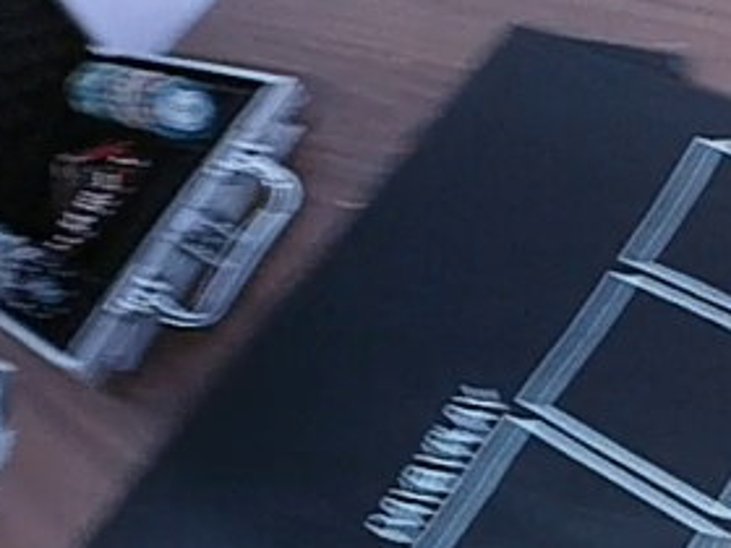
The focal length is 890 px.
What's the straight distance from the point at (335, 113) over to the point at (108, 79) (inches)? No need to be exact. 7 inches
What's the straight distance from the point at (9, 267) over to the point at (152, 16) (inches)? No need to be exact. 11 inches
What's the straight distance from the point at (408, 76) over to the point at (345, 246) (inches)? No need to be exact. 5 inches
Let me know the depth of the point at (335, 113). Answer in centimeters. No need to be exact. 52 centimeters
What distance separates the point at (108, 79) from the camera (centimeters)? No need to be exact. 59 centimeters
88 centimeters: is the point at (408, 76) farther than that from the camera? no
